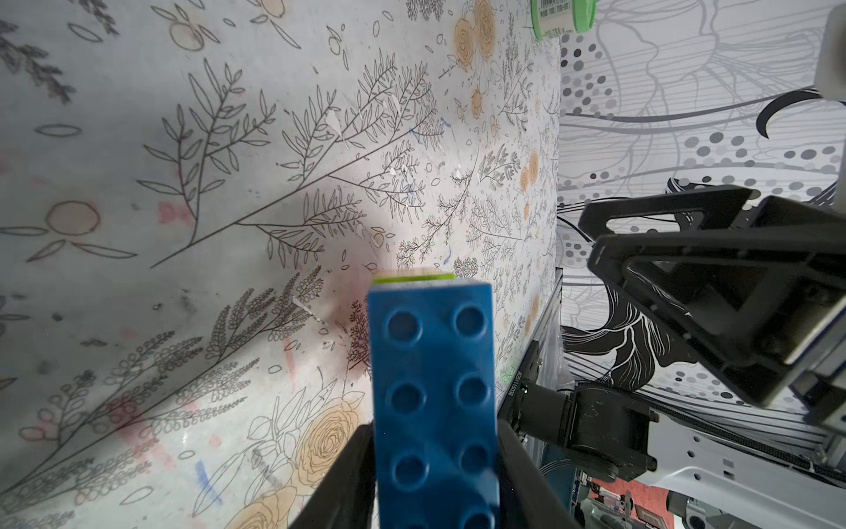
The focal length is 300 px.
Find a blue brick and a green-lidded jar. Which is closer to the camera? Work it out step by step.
Blue brick: pixel (430, 318), depth ~ 7.5 cm
Green-lidded jar: pixel (559, 17), depth ~ 30.8 cm
Comparison: 7.5 < 30.8
Answer: blue brick
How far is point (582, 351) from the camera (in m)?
0.70
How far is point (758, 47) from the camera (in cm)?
41.2
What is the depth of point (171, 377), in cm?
9.3
